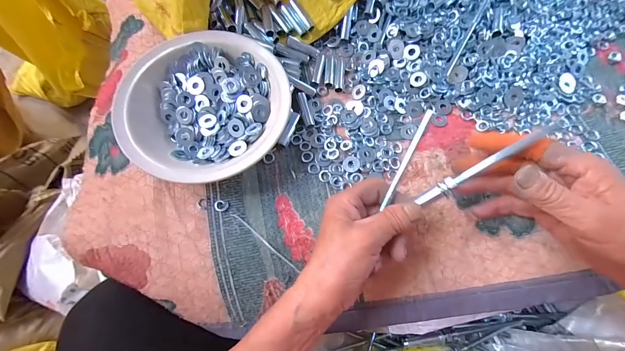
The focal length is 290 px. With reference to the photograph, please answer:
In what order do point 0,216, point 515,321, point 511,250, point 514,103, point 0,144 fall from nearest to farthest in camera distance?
1. point 511,250
2. point 514,103
3. point 515,321
4. point 0,216
5. point 0,144

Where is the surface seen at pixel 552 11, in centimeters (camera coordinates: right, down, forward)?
(29.0, -19.8, 34.5)

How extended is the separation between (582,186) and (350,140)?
0.645 ft

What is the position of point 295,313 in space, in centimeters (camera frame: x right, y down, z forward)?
(-1.3, 10.5, 21.6)

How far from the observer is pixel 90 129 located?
34.5 cm

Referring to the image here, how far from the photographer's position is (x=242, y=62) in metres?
0.32

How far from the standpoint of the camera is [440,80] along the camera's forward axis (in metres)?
0.33

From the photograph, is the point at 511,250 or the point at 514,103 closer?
the point at 511,250

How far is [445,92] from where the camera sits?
1.090 feet

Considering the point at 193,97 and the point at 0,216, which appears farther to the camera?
the point at 0,216

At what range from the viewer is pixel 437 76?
33.3 cm

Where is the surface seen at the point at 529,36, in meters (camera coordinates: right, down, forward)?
(0.255, -0.164, 0.335)

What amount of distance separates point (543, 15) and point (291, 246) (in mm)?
402

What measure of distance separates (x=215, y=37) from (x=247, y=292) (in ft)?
0.90

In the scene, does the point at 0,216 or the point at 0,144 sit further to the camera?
the point at 0,144

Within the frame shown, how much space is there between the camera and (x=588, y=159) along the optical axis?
20.8 cm

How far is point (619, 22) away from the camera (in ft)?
1.15

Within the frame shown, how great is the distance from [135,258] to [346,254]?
212 mm

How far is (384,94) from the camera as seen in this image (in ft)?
1.10

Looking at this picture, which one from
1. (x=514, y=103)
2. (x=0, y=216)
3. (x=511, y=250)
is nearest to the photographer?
(x=511, y=250)

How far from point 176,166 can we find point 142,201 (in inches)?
2.21

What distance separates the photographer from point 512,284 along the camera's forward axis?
27.9cm

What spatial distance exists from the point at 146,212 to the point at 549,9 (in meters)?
0.52
